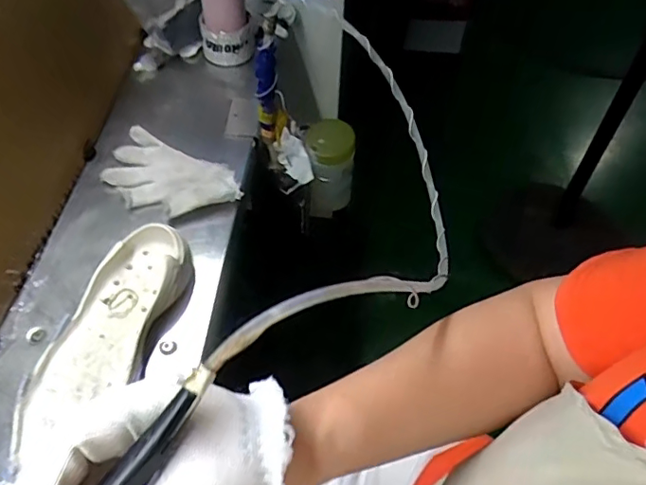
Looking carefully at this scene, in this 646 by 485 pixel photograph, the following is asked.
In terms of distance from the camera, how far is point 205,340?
574mm

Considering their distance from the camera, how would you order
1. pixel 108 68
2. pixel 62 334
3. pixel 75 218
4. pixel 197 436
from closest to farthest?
1. pixel 197 436
2. pixel 62 334
3. pixel 75 218
4. pixel 108 68

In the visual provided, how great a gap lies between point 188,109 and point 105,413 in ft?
1.703

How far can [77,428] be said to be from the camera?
489 mm

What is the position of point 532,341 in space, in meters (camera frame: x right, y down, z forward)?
(0.128, 0.060, 0.328)

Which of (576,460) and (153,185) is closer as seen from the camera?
(576,460)

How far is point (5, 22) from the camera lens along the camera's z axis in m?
0.658

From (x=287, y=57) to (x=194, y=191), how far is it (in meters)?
0.583

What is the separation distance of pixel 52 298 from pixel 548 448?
52.9 cm

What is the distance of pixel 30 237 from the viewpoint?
624 mm

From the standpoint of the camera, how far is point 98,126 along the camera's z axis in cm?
75.6

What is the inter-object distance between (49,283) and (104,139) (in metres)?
0.245

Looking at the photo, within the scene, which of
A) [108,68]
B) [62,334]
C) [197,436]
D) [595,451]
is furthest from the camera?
[108,68]

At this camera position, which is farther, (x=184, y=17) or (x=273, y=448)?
(x=184, y=17)

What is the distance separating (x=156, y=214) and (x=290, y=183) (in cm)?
23.7

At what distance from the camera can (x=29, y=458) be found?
1.543 feet

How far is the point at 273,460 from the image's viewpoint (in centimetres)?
24.2

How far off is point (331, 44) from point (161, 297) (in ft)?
2.164

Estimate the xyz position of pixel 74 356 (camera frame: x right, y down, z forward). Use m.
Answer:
(-0.245, 0.112, 0.530)

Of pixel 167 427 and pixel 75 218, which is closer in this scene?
pixel 167 427

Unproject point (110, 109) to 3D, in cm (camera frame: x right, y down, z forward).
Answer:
(-31.0, -19.4, 78.3)

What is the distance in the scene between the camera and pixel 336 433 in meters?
0.272

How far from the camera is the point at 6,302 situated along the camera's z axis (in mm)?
578
